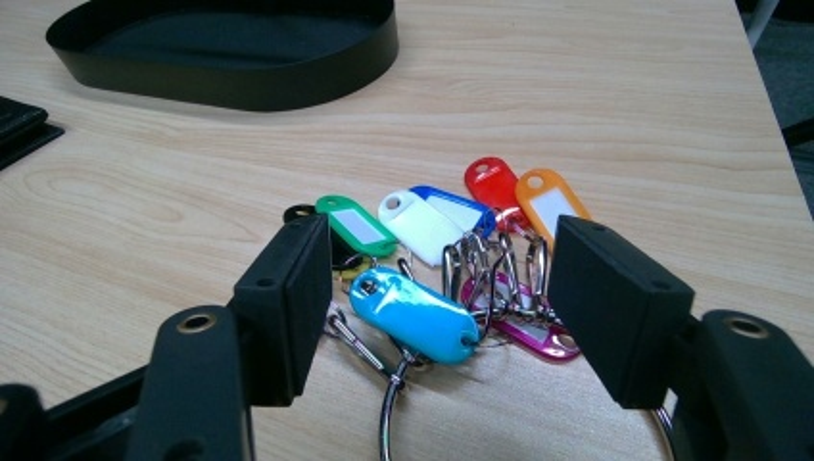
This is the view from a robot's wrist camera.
**Question:** Of the wallet seen at <25, 133> or the blue tag seen at <429, 321>, which would a left-moving sweep hit last?
**Answer:** The wallet

**Question:** After rotating the picture a whole turn, is the wallet seen at <25, 133> on the left or right of the blue tag seen at <429, 321>?
**Answer:** Left

**Question:** If a portrait-mode effect kept the foreground crisp and blurred the background, which of the wallet seen at <25, 133> or the blue tag seen at <429, 321> would end up sharper?
**Answer:** The blue tag

